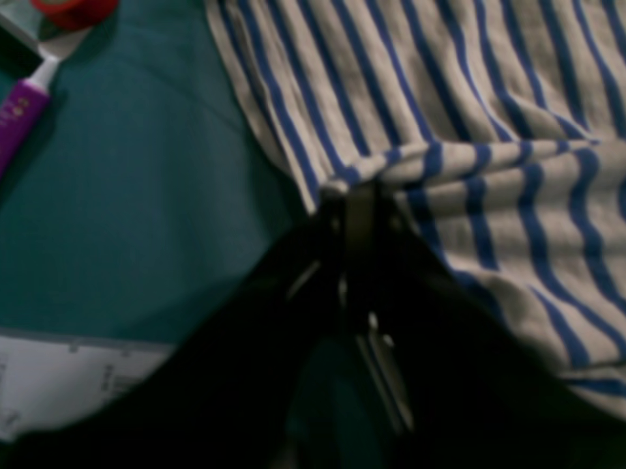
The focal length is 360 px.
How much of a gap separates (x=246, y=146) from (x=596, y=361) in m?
0.195

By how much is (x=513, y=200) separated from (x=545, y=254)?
0.096ft

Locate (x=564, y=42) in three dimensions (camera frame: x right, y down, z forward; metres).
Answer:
(0.126, -0.097, 0.163)

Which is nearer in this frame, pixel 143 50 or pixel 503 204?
pixel 503 204

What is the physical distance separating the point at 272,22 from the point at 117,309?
6.68 inches

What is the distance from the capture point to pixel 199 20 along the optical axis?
207 millimetres

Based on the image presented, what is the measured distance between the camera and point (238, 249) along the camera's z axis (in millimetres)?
185

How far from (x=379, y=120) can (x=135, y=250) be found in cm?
14.2

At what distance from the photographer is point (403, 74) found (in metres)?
0.177

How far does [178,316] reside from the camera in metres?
0.186

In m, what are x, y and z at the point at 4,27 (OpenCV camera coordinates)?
(-0.175, -0.118, 0.223)

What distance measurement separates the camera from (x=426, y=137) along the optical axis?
16.9 centimetres

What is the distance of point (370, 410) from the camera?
162 mm

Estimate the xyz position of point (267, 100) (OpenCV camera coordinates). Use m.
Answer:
(-0.022, -0.068, 0.186)

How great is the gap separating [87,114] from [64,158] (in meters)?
0.027

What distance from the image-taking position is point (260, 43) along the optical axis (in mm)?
193

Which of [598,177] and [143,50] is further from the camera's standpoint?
[143,50]

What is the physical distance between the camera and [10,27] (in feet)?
0.727

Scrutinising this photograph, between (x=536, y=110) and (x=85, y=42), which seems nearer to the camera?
(x=536, y=110)

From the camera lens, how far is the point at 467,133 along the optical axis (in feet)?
0.542

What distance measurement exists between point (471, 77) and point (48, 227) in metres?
0.234
